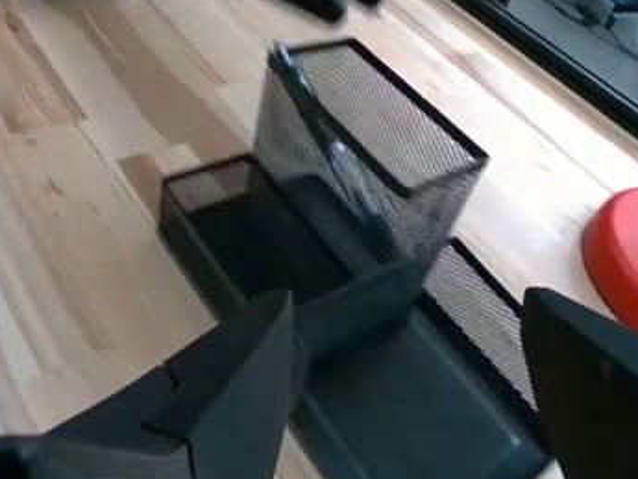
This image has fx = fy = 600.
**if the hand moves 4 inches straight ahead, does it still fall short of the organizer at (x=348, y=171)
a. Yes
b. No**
a

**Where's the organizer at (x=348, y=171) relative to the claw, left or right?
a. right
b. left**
b

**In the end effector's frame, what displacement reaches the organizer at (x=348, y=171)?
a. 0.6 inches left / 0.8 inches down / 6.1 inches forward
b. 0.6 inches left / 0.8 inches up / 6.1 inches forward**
a

